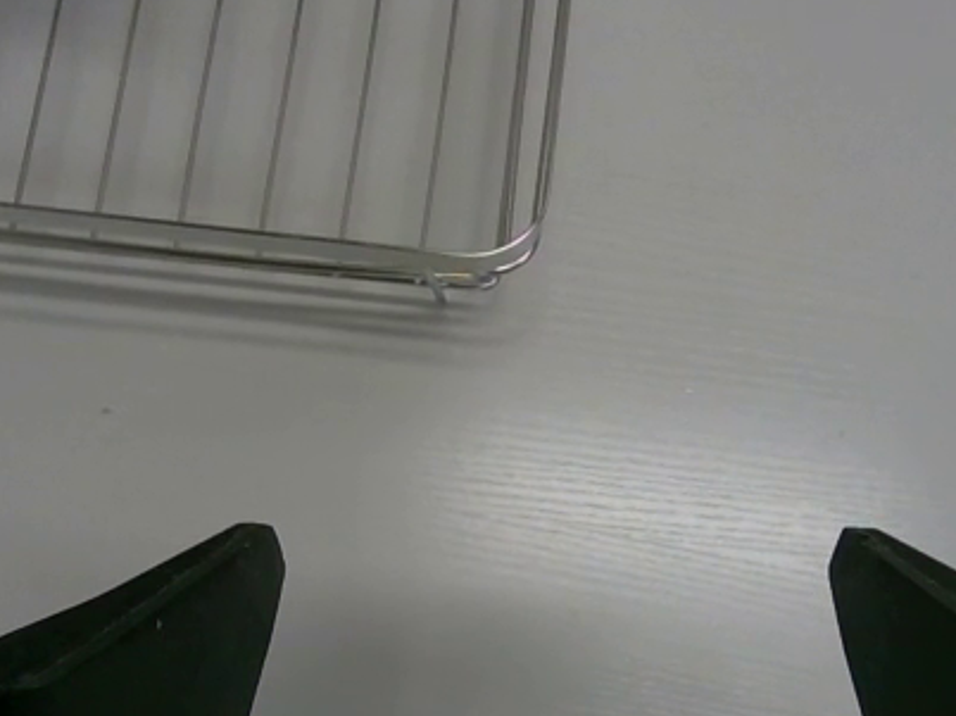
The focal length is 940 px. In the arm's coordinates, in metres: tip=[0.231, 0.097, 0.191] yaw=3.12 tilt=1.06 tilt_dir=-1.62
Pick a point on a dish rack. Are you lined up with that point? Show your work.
Dish rack: pixel (258, 48)
Spot straight below the gripper: (532, 580)
Offset right in the picture ≈ -0.111 m
Offset up in the picture ≈ 0.213 m
Picture right, in the arm's axes = (cos(yaw), sin(yaw)) = (cos(3.12), sin(3.12)) = (-1.000, 0.022)
Picture up, in the arm's axes = (-sin(yaw), cos(yaw)) = (-0.022, -1.000)
Move = offset right * picture right + offset up * picture up = -0.111 * (-1.000, 0.022) + 0.213 * (-0.022, -1.000) = (0.106, -0.215) m
Goal = tip + move = (0.231, 0.097) + (0.106, -0.215) = (0.337, -0.118) m
Length of the move = sqrt(0.106^2 + (-0.215)^2) = 0.240 m
Lined up (within 0.02 m)? 0.240 >= 0.02, so no
